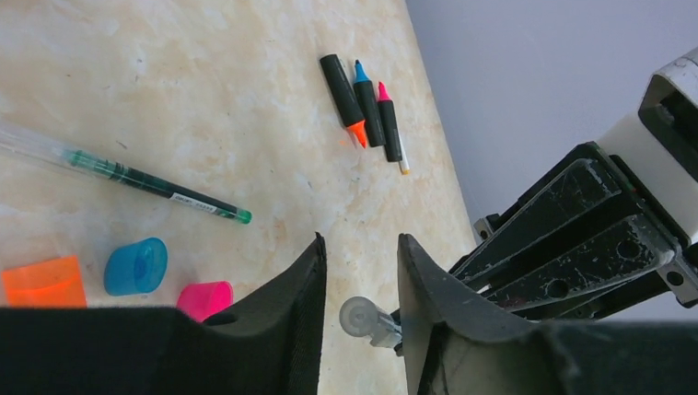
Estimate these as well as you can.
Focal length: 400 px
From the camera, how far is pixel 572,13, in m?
0.576 m
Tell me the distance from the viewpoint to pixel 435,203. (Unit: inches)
22.5 in
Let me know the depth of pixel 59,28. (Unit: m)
0.211 m
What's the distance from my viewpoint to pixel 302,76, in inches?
14.7 in
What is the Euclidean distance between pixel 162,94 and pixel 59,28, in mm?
59 mm
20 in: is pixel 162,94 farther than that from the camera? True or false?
false
